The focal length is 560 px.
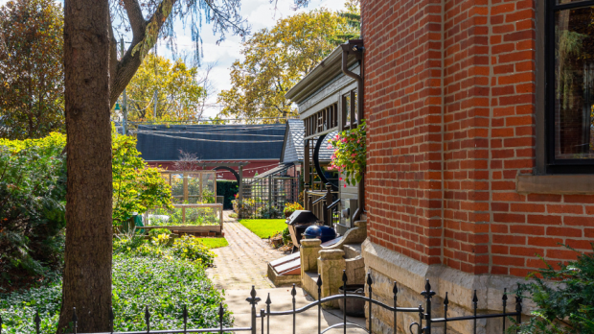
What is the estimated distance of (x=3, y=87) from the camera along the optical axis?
19.7m

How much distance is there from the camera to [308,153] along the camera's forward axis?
15.3m

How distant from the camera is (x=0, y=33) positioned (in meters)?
19.8

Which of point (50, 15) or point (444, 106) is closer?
point (444, 106)

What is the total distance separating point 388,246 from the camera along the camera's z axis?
602cm

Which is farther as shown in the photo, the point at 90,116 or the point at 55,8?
the point at 55,8

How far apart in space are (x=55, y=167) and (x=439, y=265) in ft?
23.0

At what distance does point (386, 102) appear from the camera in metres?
6.07

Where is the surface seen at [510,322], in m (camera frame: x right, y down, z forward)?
(1.58, 1.16, 4.24)

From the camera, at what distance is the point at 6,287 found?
315 inches

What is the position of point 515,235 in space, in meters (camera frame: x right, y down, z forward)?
(1.63, 0.52, 4.31)

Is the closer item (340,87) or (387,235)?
(387,235)

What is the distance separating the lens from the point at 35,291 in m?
7.36

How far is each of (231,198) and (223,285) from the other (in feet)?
85.0

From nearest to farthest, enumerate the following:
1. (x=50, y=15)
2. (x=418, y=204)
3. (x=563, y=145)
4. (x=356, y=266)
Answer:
(x=563, y=145), (x=418, y=204), (x=356, y=266), (x=50, y=15)

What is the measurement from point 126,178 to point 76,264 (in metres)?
7.92

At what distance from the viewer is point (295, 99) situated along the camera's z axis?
1622 centimetres

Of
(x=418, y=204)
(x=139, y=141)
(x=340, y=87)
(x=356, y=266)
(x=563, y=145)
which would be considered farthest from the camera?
(x=139, y=141)

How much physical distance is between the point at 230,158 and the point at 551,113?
32543 mm

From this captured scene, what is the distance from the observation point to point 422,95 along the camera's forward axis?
5.07 m

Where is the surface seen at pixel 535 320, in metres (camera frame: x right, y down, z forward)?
(1.43, 0.93, 3.46)

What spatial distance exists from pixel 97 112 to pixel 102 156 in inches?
15.0

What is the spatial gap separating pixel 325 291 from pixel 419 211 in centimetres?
323
